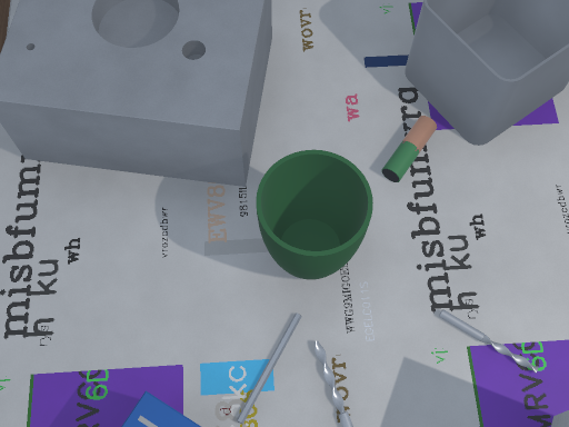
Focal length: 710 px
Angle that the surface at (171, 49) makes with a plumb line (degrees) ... 90
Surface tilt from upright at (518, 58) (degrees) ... 90
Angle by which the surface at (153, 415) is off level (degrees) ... 0
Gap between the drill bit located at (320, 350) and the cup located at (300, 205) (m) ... 0.04
